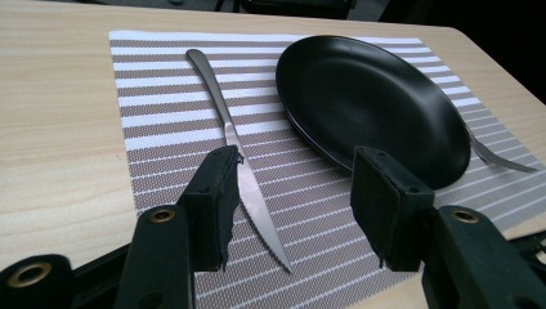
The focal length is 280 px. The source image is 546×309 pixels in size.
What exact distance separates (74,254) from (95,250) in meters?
0.011

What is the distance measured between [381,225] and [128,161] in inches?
7.30

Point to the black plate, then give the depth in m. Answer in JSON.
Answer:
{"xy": [367, 103], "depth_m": 0.307}

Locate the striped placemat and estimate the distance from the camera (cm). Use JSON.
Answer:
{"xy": [161, 115], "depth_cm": 23.6}

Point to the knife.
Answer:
(235,142)

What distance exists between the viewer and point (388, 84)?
0.332m

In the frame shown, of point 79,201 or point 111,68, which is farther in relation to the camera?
point 111,68

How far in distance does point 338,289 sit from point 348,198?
7.3 cm

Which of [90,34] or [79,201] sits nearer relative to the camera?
[79,201]

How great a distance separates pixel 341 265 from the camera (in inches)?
7.92

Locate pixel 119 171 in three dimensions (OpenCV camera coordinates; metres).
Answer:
(-0.110, 0.012, 0.199)

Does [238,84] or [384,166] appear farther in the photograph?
[238,84]

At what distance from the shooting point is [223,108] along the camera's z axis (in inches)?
9.86

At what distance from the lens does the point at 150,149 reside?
21.4 cm

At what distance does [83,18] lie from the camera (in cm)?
28.1

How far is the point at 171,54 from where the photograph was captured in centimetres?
28.3

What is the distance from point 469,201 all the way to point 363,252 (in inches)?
5.53

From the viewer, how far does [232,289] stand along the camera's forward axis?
174 millimetres

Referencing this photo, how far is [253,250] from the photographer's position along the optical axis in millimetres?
191

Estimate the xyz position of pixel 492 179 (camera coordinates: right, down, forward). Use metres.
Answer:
(0.238, 0.027, 0.301)
